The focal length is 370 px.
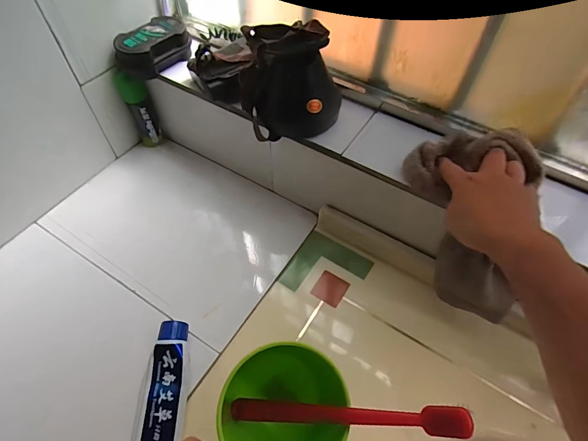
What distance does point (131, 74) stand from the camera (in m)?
0.536

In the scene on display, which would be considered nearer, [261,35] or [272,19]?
[261,35]

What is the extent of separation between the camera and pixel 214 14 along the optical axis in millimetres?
581

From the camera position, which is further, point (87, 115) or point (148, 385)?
point (87, 115)

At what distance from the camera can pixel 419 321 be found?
0.460m

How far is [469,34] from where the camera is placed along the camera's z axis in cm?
37.7

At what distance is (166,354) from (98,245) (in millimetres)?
223

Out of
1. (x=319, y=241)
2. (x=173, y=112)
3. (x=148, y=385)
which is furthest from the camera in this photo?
(x=173, y=112)

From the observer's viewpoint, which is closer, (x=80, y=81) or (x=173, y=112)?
(x=80, y=81)

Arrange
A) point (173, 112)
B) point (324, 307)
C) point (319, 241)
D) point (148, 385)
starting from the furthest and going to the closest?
point (173, 112)
point (319, 241)
point (324, 307)
point (148, 385)

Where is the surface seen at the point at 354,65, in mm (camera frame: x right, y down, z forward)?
(77, -196, 469)

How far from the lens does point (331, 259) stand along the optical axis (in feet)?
1.650

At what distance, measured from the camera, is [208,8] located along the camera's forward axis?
57.4cm

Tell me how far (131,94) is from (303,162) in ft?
0.918

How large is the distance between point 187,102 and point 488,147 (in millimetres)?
440

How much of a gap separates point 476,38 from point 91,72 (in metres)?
0.481

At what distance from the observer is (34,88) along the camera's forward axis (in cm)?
47.8

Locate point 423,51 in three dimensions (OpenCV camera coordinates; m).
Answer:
(0.143, -0.186, 0.409)

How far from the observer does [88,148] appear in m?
0.580

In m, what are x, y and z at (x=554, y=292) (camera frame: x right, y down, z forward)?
(0.166, 0.046, 0.237)

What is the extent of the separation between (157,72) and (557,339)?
1.765 ft

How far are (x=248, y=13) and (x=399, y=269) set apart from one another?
40.5 centimetres

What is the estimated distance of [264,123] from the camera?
457mm
